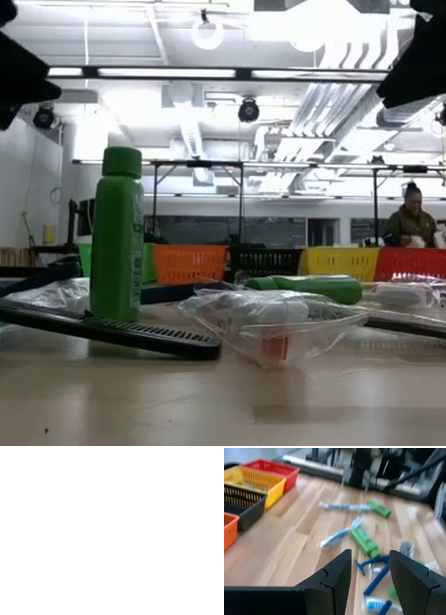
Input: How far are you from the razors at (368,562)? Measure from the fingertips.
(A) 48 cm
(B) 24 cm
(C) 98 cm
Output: (B)
